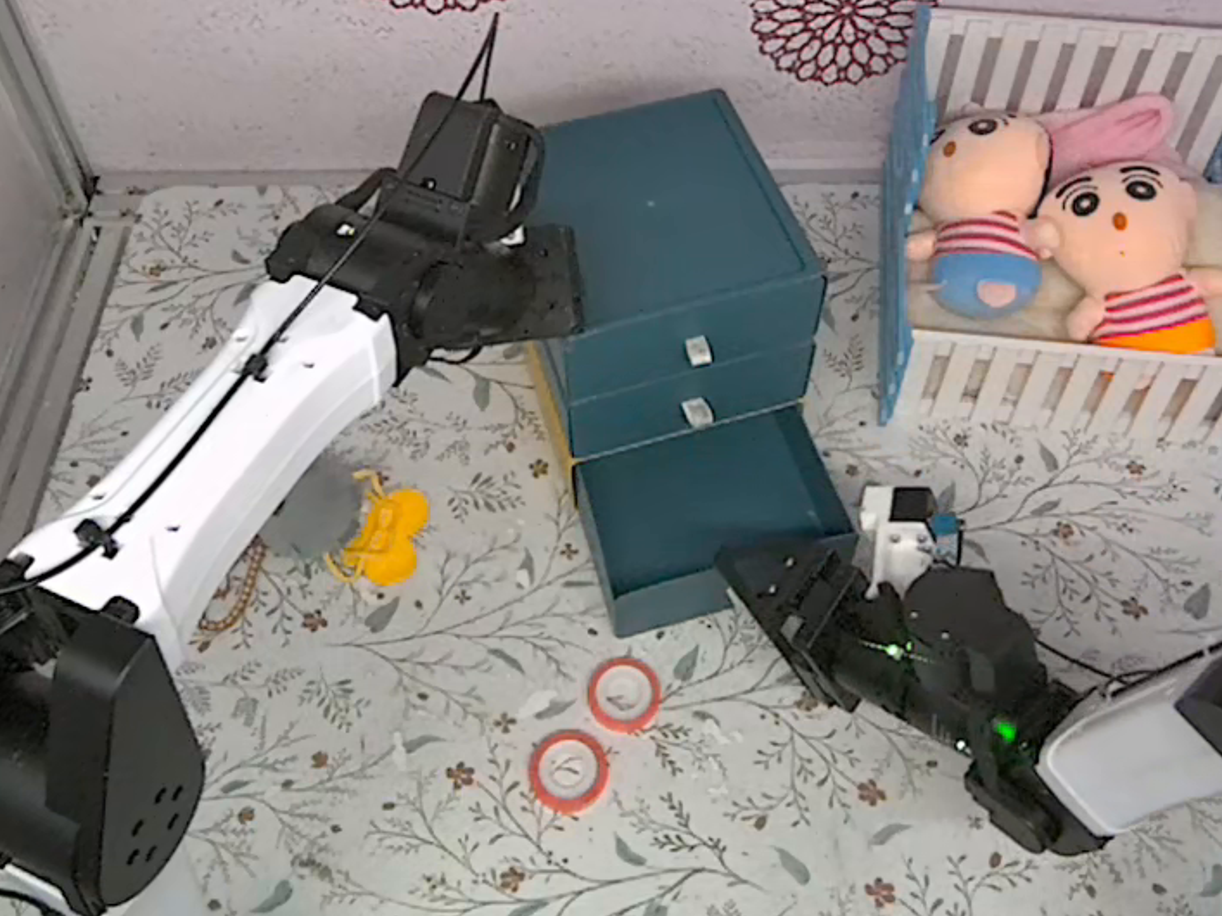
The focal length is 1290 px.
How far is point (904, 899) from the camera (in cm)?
83.0
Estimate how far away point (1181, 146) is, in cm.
114.7
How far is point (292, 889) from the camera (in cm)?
83.5
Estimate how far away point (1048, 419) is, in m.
1.055
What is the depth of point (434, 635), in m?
0.950
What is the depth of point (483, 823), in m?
0.862
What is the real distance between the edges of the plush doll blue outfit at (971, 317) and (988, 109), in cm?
17.3
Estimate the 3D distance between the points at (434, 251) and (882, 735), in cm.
51.3
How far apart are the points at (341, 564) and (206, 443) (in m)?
0.489
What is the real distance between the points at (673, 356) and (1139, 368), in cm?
38.4
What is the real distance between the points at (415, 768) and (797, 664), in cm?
27.5
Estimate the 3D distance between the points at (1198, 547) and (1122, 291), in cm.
20.6
